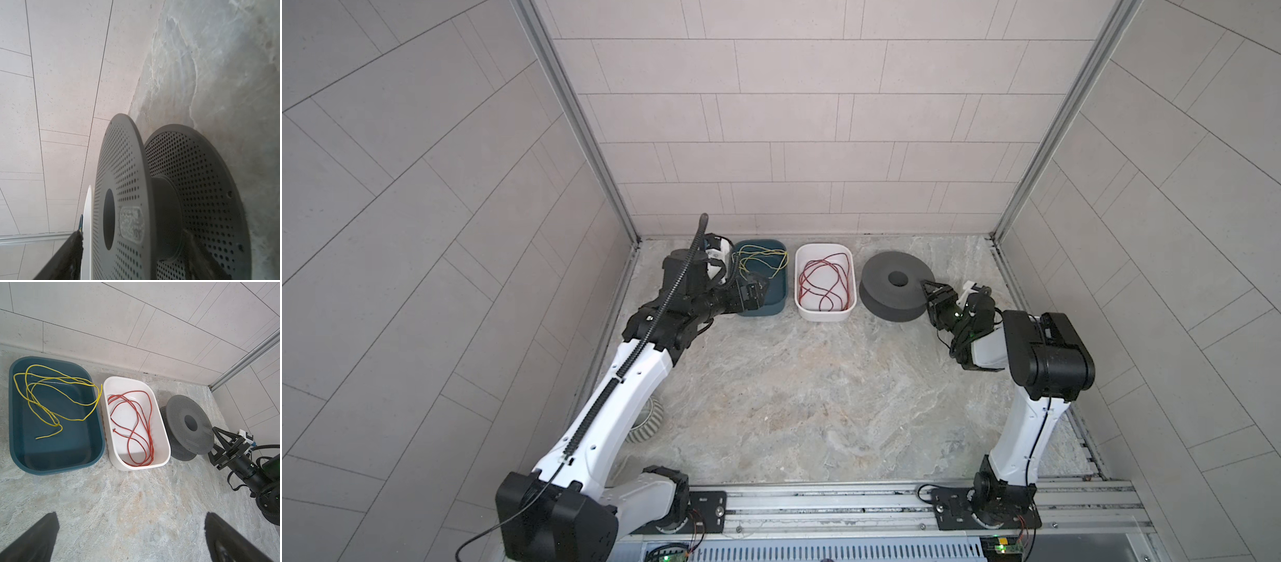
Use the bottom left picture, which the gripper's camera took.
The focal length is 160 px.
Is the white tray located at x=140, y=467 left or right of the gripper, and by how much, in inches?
About 1.0in to the right.
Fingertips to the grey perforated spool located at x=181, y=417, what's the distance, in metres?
Approximately 0.427m.
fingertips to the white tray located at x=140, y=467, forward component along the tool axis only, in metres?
Looks like 0.224m.
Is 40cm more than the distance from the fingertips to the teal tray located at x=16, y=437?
yes
